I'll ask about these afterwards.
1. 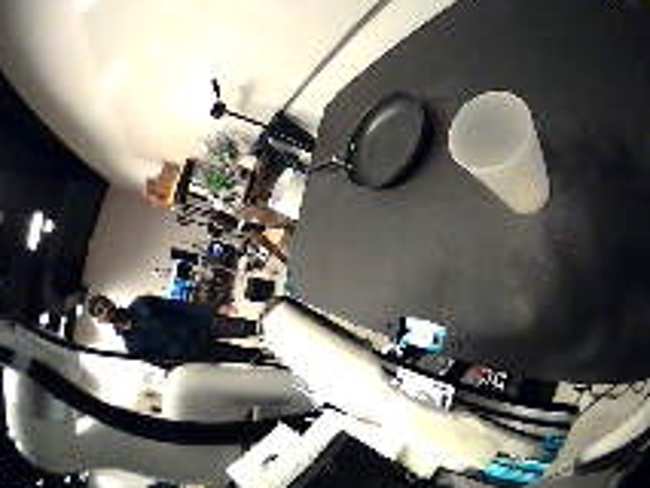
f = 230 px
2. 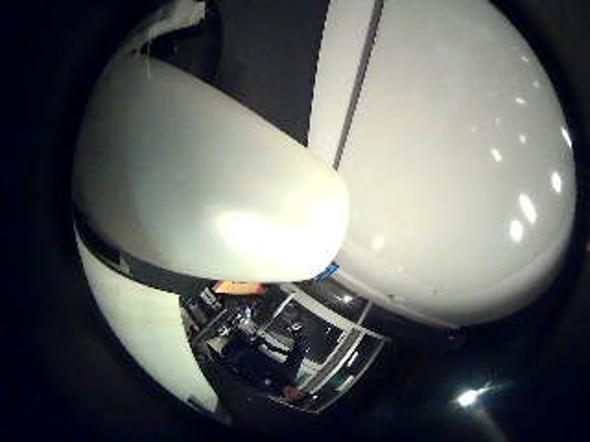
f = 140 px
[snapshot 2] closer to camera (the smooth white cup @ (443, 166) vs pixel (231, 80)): Pixel (231, 80).
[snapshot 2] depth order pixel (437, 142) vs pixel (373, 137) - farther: Pixel (373, 137).
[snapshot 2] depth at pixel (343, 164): 53.9 cm.
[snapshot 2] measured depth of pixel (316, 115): 49.5 cm.
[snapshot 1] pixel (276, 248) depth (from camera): 258.1 cm.
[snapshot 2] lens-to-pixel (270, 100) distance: 32.0 cm.
